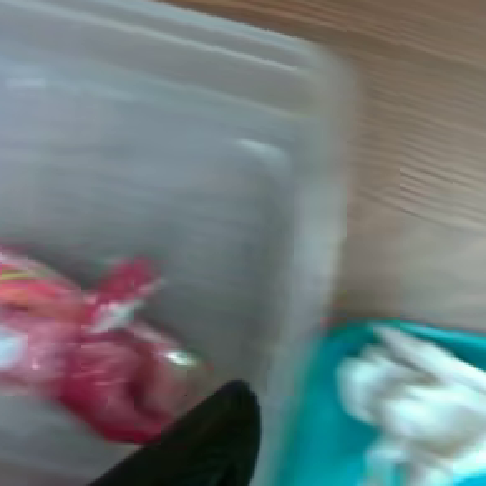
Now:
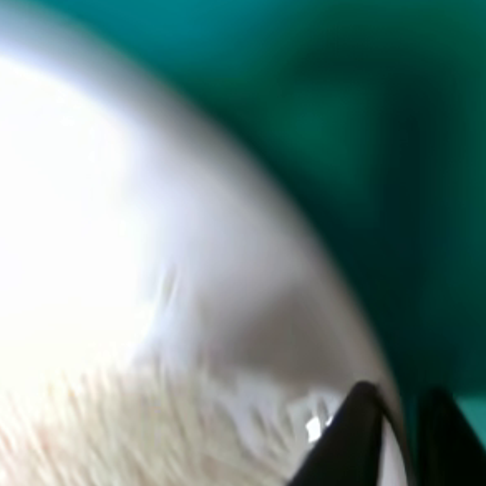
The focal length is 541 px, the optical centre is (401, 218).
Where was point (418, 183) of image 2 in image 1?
out of view
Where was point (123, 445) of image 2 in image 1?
out of view
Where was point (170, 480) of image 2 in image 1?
out of view
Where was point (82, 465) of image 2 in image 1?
out of view
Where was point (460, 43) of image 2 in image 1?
out of view
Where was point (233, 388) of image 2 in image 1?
out of view
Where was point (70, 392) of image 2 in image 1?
out of view
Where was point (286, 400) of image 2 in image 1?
out of view
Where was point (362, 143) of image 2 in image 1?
out of view
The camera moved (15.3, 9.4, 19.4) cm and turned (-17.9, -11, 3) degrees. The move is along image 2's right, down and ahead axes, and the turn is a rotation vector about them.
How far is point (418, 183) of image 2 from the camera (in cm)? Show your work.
Match in image 1: out of view, so can't triangulate
Depth by eye ≈ 9.7 cm
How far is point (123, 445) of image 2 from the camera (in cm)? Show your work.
Match in image 1: out of view, so can't triangulate
Depth by eye ≈ 11.0 cm
